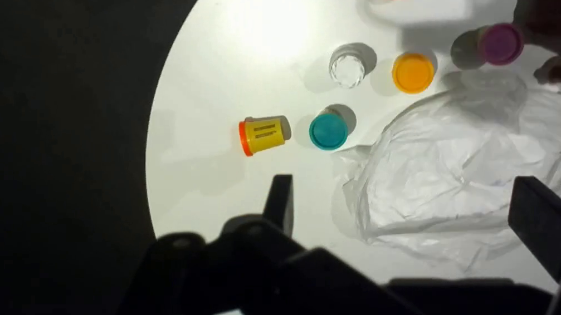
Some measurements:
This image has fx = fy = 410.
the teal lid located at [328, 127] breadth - 5.0 cm.
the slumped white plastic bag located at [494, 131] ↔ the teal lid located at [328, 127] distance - 21.7 cm.
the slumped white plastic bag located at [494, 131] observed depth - 53.5 cm.
